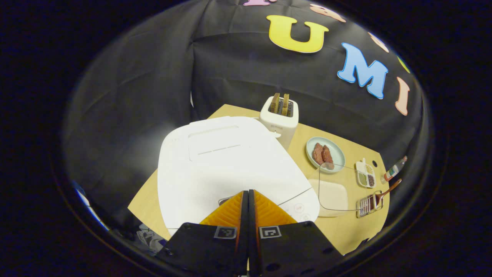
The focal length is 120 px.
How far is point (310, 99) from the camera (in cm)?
59.4
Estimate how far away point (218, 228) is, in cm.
6.3
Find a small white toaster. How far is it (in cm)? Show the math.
Location: (279, 123)
Edge pixels: (260, 113), (296, 128)
Size in pixels = √((296 - 260)² + (128 - 113)²) = 39 px
Actual size ≈ 13.5 cm
Distance = focal length · actual size / size in pixels = 120 · 13.5 / 39 = 41.5 cm
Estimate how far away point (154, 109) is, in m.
0.569
